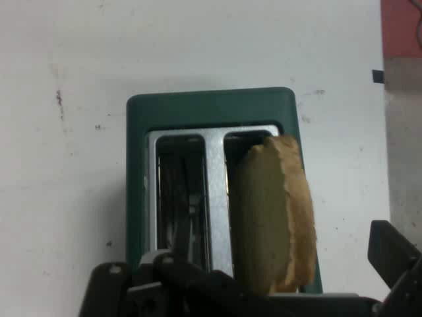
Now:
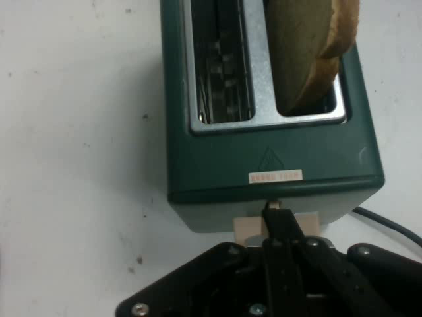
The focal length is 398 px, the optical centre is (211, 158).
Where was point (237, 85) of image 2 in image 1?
[201, 241]
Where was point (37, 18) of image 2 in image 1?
[2, 129]
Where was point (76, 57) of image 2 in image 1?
[40, 175]
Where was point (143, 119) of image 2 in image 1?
[106, 246]
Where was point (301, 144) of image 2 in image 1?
out of view
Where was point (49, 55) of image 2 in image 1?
[12, 171]
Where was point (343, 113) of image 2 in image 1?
out of view
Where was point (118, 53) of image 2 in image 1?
[84, 172]
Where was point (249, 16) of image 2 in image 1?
[213, 208]
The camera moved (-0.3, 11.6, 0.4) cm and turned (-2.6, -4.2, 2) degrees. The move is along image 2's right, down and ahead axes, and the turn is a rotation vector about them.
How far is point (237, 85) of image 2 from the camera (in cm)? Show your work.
Match in image 1: (201, 241)
Lens distortion: small
Without the rotation = (201, 241) rotated by (2.6, 4.2, -2) degrees = (233, 222)
Shift in y = 222 - 85 = 137 px
Pixels from centre = 222 - 158 = 64 px
Depth = (focal length × move down - pixels from centre × move ahead) / shift = (398 × 11.6 - 64 × 0.4) / 137 = (4616.8 - 25.6) / 137 = 4591.2 / 137 = 33.5 cm
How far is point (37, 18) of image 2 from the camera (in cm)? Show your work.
Match in image 1: (2, 129)
Lens distortion: small
Without the rotation = (2, 129) rotated by (2.6, 4.2, -2) degrees = (36, 119)
Shift in y = 119 - 18 = 101 px
Pixels from centre = 119 - 158 = -39 px
Depth = (focal length × move down - pixels from centre × move ahead) / shift = (398 × 11.6 - (-39) × 0.4) / 101 = (4616.8 - (-15.6)) / 101 = 4632.4 / 101 = 45.9 cm
